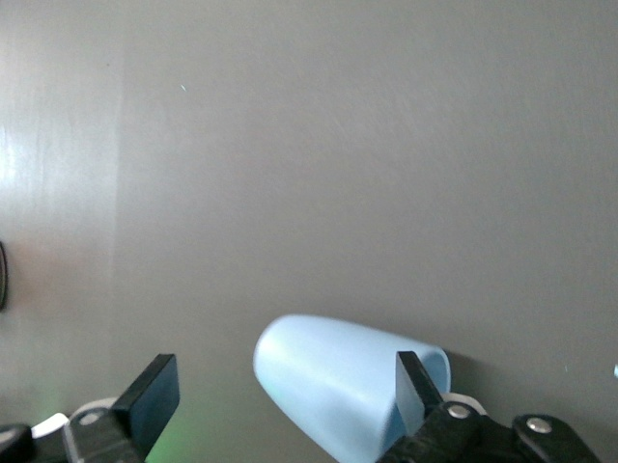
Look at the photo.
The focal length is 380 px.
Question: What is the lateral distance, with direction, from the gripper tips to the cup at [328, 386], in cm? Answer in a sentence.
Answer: In the left-right direction, the cup at [328, 386] is displaced from the claw by 1.9 cm right.

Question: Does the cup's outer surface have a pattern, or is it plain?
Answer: Plain and smooth

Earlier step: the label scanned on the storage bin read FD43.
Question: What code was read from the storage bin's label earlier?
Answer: The storage bin's label read FD43.

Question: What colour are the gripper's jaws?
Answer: Black

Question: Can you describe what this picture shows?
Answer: A light blue cup lies on its side on a plain grey surface, with the dark jaws of a gripper at the bottom of the view.

